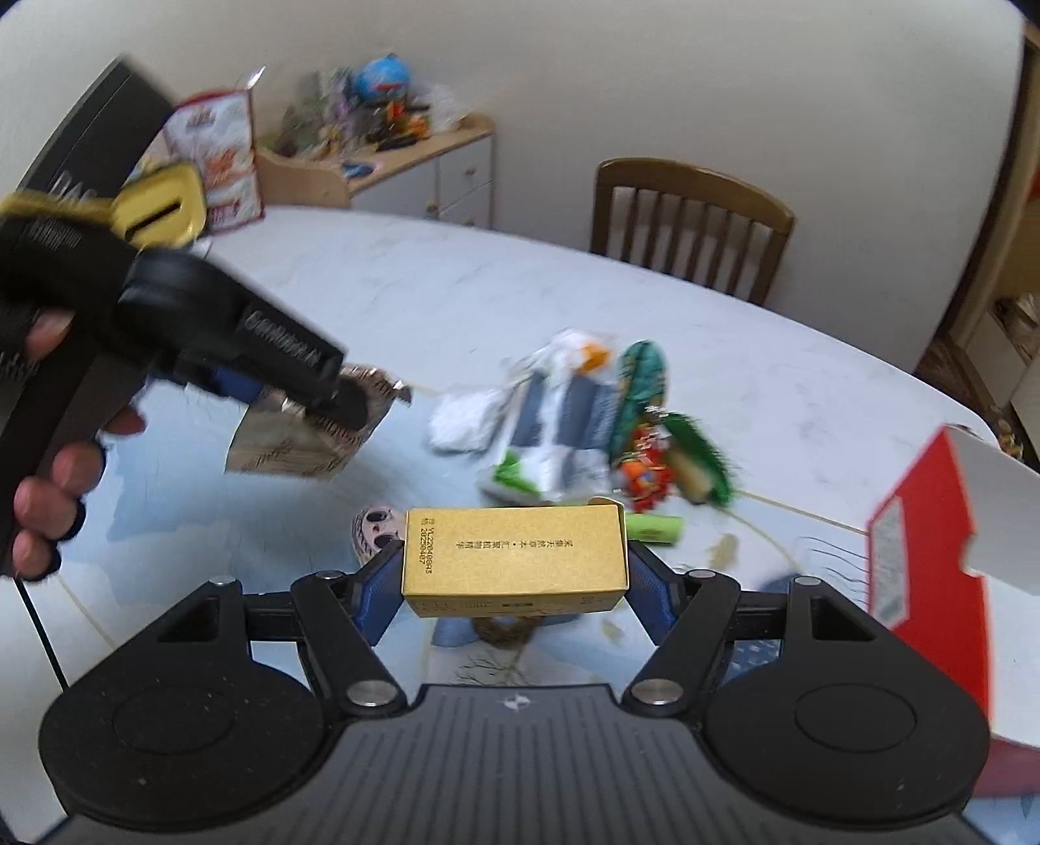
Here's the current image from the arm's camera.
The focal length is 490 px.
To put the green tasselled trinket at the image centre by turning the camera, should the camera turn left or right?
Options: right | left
right
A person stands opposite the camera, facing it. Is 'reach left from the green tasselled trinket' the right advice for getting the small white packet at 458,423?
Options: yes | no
no
